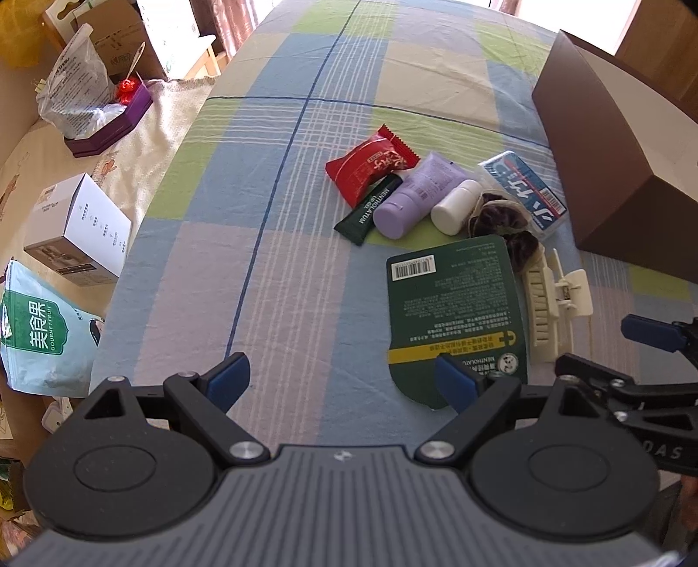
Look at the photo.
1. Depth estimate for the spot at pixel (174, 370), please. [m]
Approximately 0.211 m.
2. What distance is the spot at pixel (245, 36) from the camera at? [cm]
Approximately 120.3 cm.
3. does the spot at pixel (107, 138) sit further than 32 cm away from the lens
Yes.
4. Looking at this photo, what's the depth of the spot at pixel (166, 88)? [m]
Approximately 0.751 m.
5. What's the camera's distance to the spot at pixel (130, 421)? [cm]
Approximately 6.1 cm.
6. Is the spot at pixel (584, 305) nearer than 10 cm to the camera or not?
No.
